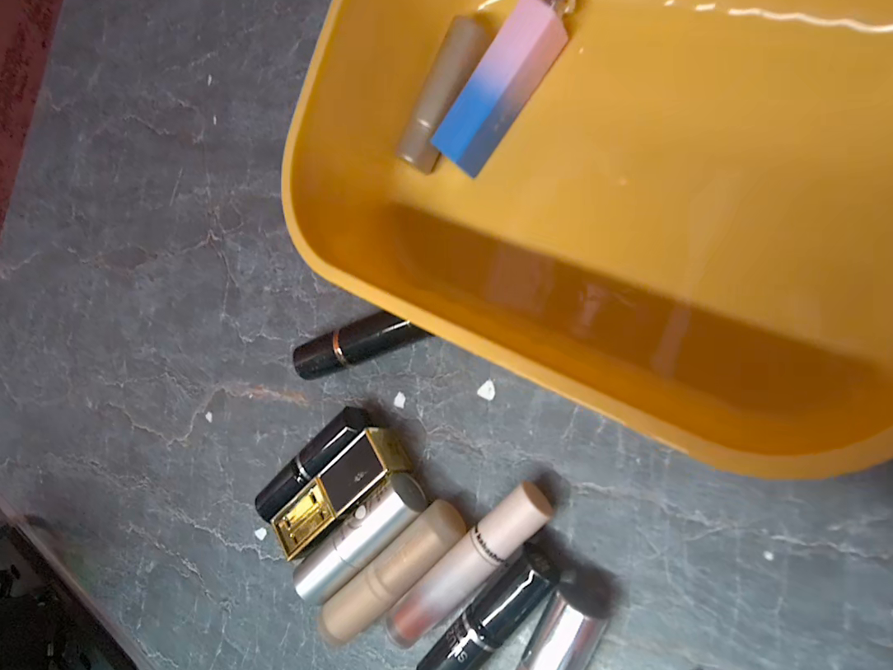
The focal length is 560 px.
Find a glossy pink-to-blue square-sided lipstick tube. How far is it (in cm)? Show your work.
Pixel: (530, 40)
Edges: (483, 57), (534, 91)
Size in the image = √((534 - 483)² + (91 - 57)²) = 61 px
Physical size ≈ 2.6 cm
Distance from the camera = focal length · physical size / size in the image = 560 · 2.6 / 61 = 23.9 cm
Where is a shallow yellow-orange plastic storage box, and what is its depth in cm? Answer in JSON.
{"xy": [760, 229], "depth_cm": 20.4}
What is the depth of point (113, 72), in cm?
43.3
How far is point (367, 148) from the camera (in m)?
0.261
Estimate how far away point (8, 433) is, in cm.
46.6
